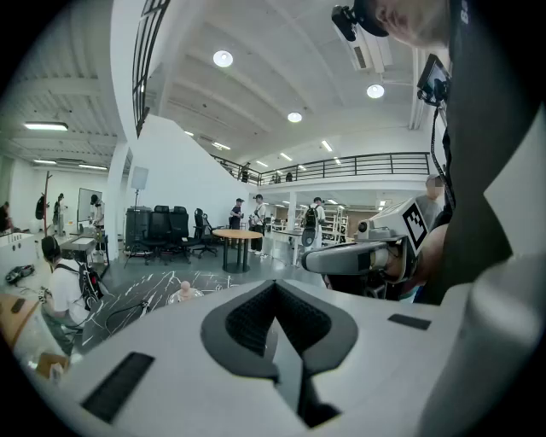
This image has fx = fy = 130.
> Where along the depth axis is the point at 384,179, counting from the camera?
That's 3.27 metres.
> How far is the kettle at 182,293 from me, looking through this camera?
About 0.26 metres.
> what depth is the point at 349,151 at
Roughly 5.26 metres.
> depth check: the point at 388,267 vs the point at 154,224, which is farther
My answer is the point at 154,224.
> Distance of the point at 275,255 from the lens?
Depth: 3.76 metres.
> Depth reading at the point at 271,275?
The camera is 2.45 metres from the point at 271,275.
